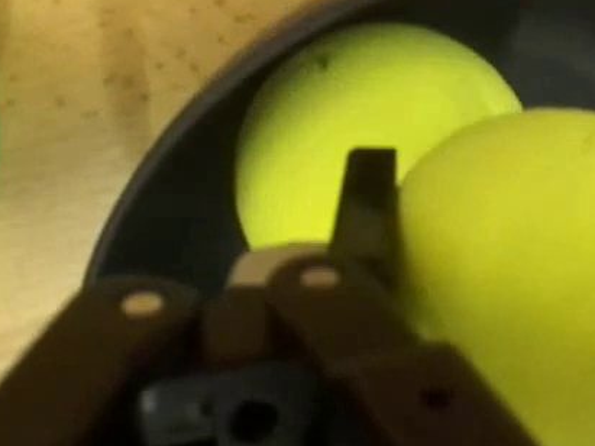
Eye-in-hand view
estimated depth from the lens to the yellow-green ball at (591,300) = 13.1 centimeters.
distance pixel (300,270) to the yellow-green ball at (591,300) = 3.7 centimeters.
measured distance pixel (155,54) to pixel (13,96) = 3.3 centimeters.
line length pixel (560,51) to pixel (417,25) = 3.5 centimeters.
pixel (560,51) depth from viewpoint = 23.9 centimeters.
